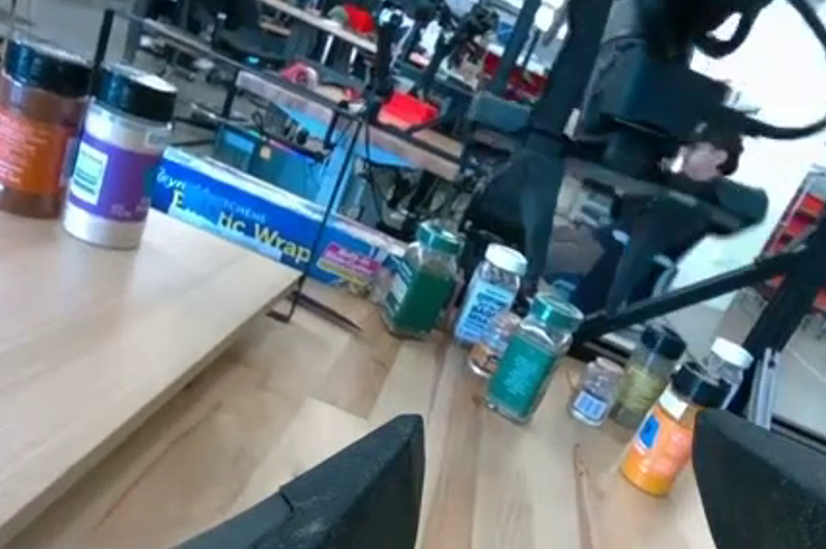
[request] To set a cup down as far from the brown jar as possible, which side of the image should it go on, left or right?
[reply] Right
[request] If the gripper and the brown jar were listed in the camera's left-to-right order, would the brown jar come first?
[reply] Yes
